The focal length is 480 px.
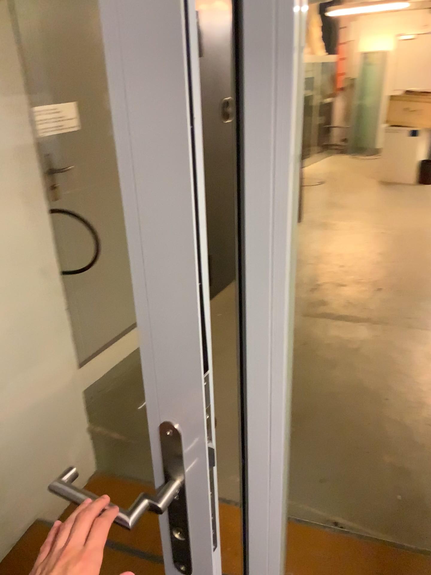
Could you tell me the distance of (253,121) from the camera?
559 millimetres

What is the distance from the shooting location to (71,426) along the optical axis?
2084mm

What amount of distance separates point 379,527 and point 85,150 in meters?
2.28

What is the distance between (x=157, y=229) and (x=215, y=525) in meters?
0.45

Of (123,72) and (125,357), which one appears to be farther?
(125,357)

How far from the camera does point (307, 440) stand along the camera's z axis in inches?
101

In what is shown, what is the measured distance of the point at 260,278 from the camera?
2.12 ft

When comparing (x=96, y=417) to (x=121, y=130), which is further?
(x=96, y=417)

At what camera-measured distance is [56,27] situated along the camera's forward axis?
219 cm

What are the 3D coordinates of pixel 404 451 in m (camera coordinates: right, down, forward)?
(0.98, 0.88, 2.47)

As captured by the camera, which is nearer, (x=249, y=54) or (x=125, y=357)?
(x=249, y=54)

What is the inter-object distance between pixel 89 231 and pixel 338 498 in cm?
185

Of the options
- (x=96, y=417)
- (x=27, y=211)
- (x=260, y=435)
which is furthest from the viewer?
(x=96, y=417)

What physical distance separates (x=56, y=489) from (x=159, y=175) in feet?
1.55

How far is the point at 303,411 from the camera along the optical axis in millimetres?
2678

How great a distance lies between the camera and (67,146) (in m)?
2.46

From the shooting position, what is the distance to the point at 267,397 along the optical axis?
27.6 inches

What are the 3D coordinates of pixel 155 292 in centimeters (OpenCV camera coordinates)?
(-7, 1, 56)

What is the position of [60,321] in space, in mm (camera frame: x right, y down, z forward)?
(-616, 160, 1912)

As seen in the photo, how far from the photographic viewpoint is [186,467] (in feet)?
2.09

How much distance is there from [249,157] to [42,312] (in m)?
1.43

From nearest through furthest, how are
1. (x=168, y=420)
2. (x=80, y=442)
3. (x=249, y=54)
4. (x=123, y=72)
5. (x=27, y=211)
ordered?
(x=123, y=72) → (x=249, y=54) → (x=168, y=420) → (x=27, y=211) → (x=80, y=442)

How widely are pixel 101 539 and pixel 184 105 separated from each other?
0.49 meters
